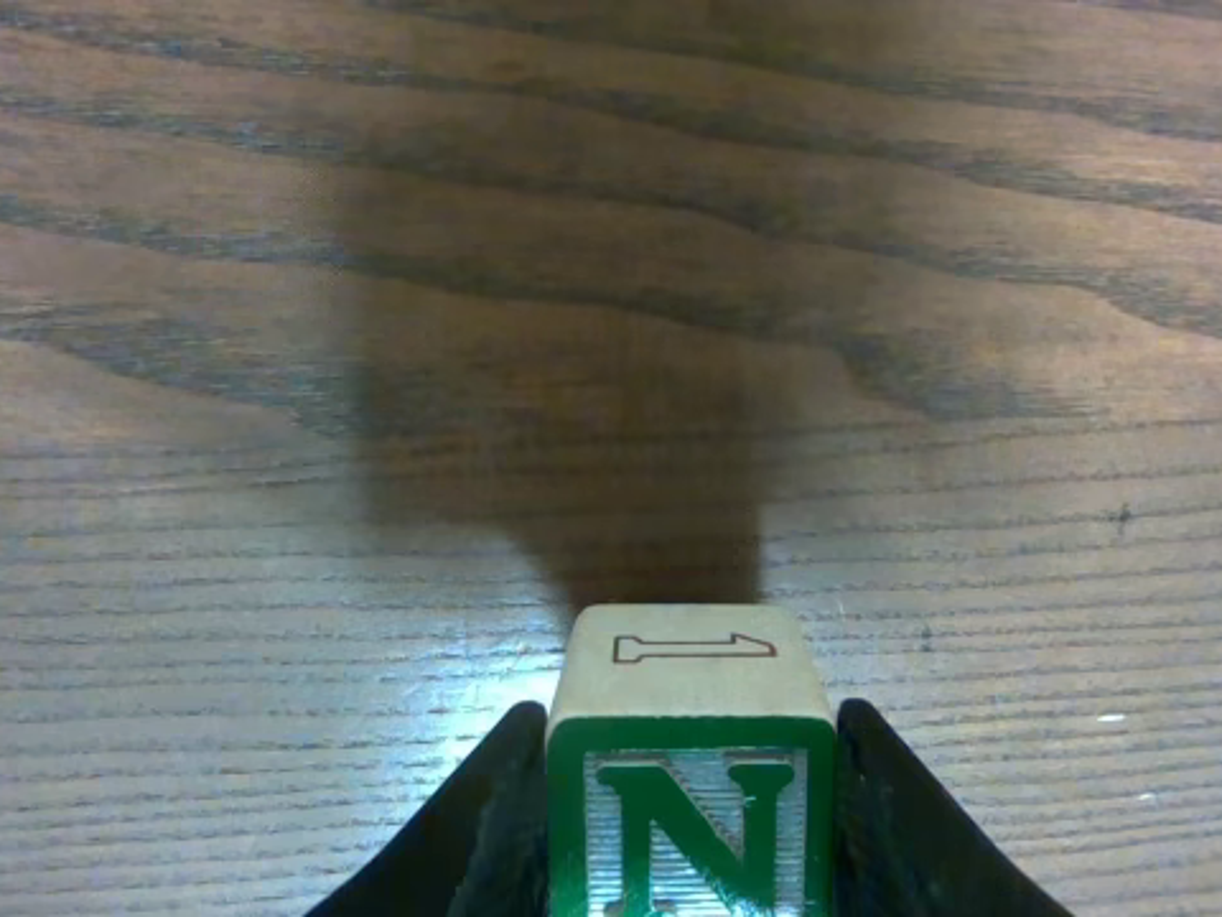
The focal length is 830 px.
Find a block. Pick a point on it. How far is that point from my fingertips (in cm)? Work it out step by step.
Where the fingertips would meet: at (667, 751), depth ≈ 9.5 cm
Block: at (688, 734), depth ≈ 7.8 cm
Forward = object depth - fingertip depth = 7.8 - 9.5 = -1.7 cm
Right of the fingertips ≈ 0.2 cm
Down from the fingertips ≈ -0.8 cm
Total distance = √(forward² + right² + down²) = √((-1.7)² + 0.2² + (-0.8)²) = 1.9 cm
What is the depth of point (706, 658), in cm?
9.2
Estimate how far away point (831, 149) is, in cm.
11.8
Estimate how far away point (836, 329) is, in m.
0.12
